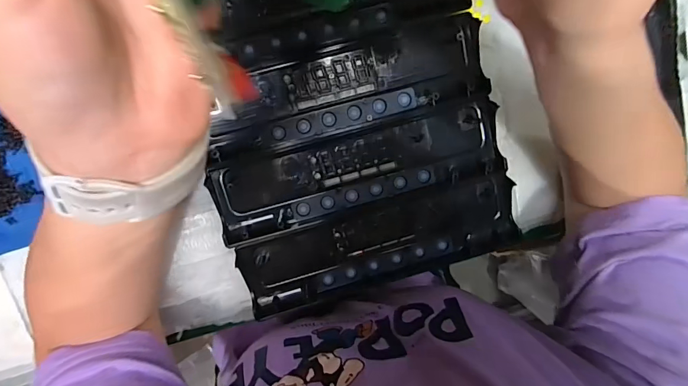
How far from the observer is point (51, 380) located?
0.244 metres

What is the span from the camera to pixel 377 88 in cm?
32.9

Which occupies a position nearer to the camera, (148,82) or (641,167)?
(148,82)

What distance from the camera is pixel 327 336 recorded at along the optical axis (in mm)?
295

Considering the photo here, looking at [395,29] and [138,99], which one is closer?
[138,99]

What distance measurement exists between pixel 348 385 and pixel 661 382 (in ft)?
0.562

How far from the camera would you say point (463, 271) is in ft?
4.108

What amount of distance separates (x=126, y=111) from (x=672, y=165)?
33.3 cm

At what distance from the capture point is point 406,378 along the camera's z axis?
0.240 meters

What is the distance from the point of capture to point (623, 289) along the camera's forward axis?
0.248m

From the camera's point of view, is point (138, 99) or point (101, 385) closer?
point (138, 99)

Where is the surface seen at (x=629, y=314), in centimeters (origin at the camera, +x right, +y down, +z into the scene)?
(17.4, 7.4, 23.9)

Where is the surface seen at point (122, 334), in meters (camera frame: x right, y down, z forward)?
(-0.153, 0.098, 0.271)

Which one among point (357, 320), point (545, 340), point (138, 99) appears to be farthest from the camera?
point (357, 320)

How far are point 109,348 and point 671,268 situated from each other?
36.8cm

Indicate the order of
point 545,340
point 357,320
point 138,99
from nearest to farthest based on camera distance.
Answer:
point 138,99 → point 545,340 → point 357,320

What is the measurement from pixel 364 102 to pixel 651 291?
0.779ft

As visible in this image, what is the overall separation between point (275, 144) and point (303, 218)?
0.068 m

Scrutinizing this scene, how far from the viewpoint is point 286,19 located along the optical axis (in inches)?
12.05

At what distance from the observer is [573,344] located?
253 millimetres

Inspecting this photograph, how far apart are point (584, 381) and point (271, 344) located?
0.671 feet

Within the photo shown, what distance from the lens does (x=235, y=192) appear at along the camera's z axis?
1.081 feet

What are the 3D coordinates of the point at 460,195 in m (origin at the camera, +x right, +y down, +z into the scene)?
(0.105, 0.002, 0.354)
